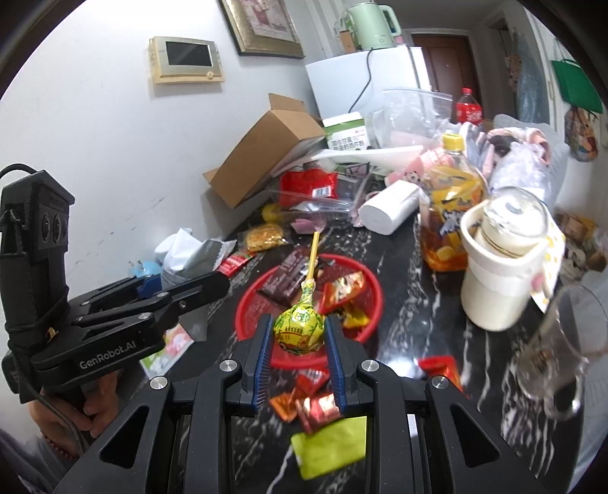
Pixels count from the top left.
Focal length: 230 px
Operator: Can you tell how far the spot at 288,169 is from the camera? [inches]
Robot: approximately 20.6 in
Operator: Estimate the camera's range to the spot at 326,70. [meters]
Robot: approximately 0.740 m
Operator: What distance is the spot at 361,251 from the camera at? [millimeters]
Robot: approximately 409 mm
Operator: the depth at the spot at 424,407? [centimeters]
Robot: approximately 6.0 cm
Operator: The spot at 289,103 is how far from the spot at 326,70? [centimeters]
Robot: approximately 54.0 cm
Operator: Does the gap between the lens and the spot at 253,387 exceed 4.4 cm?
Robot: yes
